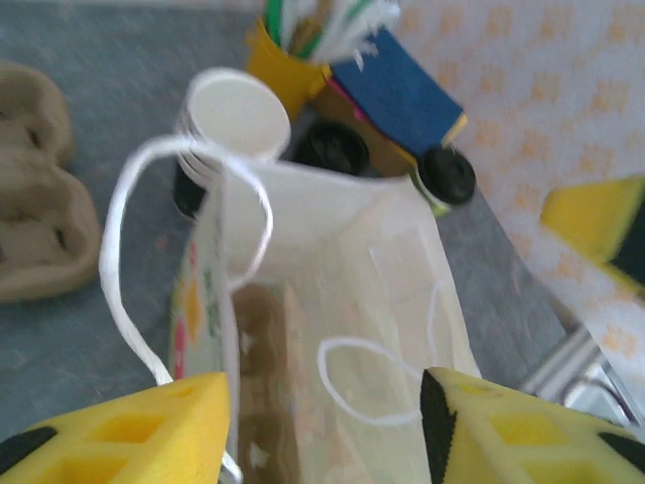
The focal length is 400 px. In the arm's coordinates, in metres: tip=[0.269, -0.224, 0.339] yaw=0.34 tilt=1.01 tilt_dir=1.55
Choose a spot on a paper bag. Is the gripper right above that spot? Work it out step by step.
Paper bag: at (333, 252)
Where the gripper would land: (148, 427)
Offset right in the picture ~ 0.099 m
Offset up in the picture ~ 0.126 m
Picture right, in the arm's axes = (cos(yaw), sin(yaw)) = (cos(0.34), sin(0.34)) = (0.943, 0.333)
Picture up, in the arm's axes = (-sin(yaw), cos(yaw)) = (-0.333, 0.943)
Move = offset right * picture right + offset up * picture up = 0.099 * (0.943, 0.333) + 0.126 * (-0.333, 0.943) = (0.051, 0.152) m
Goal = tip + move = (0.269, -0.224) + (0.051, 0.152) = (0.320, -0.072) m
Distance to move = sqrt(0.051**2 + 0.152**2) = 0.160 m
Lined up (within 0.02 m)? 0.160 >= 0.02, so no
